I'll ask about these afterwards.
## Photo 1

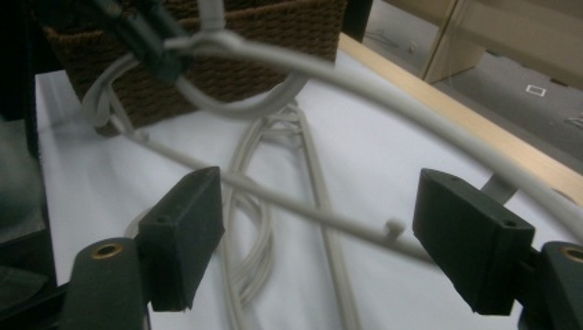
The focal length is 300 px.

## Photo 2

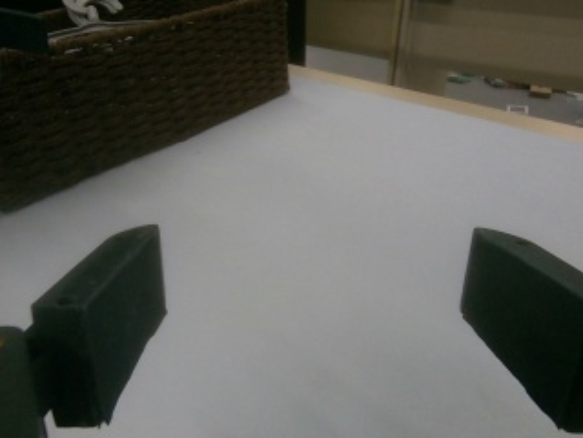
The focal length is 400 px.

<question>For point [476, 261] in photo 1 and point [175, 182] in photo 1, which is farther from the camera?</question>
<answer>Point [175, 182] in photo 1.</answer>
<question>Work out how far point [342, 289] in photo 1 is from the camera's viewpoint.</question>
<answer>25.1 cm.</answer>
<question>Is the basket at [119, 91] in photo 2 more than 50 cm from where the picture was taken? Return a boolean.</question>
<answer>False</answer>
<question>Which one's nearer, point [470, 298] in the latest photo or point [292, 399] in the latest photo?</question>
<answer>Point [470, 298] in the latest photo.</answer>
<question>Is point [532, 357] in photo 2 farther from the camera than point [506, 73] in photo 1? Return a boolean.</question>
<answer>False</answer>
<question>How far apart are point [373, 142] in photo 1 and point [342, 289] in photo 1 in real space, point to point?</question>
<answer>20.7 cm.</answer>
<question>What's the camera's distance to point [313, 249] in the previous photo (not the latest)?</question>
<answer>28.2 cm.</answer>
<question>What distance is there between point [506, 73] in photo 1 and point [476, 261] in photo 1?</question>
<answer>245.9 cm.</answer>
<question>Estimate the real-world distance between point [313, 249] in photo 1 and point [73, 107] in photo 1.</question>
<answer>36.5 cm.</answer>
